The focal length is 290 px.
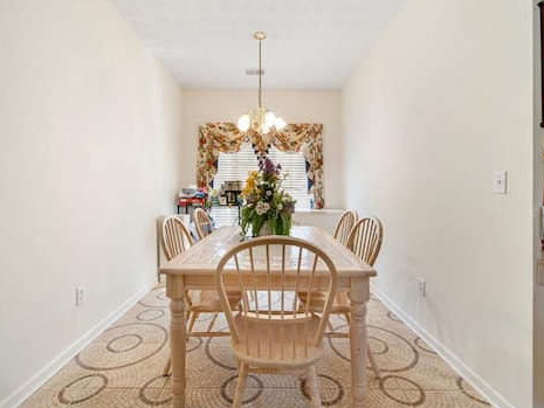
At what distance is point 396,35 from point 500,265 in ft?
6.86

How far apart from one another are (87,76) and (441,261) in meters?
2.75

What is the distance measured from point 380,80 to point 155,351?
308 centimetres

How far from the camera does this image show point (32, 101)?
1.51 metres

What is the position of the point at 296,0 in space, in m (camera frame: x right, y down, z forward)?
(0.19, -1.65, 2.34)

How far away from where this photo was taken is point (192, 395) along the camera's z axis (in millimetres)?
1557

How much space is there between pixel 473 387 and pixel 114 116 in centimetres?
307

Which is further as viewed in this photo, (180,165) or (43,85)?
(180,165)

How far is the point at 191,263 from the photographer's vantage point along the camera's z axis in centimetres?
145

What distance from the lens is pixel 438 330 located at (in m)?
2.02

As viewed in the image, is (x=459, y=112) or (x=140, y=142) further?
(x=140, y=142)

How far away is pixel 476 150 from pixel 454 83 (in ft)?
1.54

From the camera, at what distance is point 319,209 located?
14.4 ft

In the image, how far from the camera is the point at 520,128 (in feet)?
4.53

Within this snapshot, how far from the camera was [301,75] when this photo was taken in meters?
3.90

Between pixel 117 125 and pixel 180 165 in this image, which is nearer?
pixel 117 125

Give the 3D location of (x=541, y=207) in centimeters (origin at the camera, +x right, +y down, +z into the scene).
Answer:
(115, 1, 133)

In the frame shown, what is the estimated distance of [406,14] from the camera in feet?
7.90

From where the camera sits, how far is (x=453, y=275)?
1.87m

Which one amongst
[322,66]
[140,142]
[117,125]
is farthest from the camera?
[322,66]

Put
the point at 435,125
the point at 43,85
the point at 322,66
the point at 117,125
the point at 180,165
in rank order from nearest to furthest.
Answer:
1. the point at 43,85
2. the point at 435,125
3. the point at 117,125
4. the point at 322,66
5. the point at 180,165

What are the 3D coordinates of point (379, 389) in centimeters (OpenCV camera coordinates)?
(57, 100, 165)

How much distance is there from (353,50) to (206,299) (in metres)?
3.01
